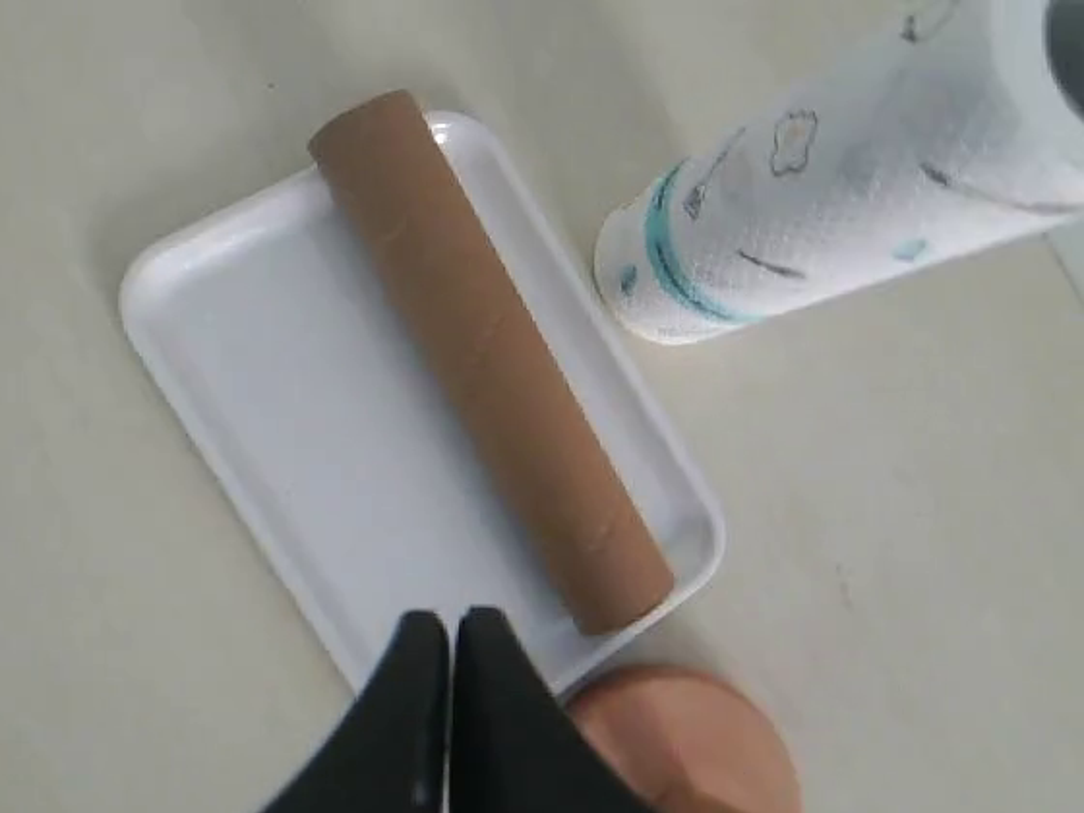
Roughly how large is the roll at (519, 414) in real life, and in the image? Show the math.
Actual span ~ 24.0 cm
Edges: (353, 111), (633, 622)
Apparent span = sqrt((633 - 353)**2 + (622 - 111)**2) = 583 px
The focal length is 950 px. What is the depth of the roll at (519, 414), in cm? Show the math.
Distance from the camera = focal length * actual span / apparent span = 950 * 24.0 / 583 = 39.1 cm
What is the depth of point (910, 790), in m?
0.481
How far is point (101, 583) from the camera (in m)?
0.391
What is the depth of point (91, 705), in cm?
38.3
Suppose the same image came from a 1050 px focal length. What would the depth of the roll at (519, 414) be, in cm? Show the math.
Distance from the camera = focal length * actual span / apparent span = 1050 * 24.0 / 583 = 43.2 cm
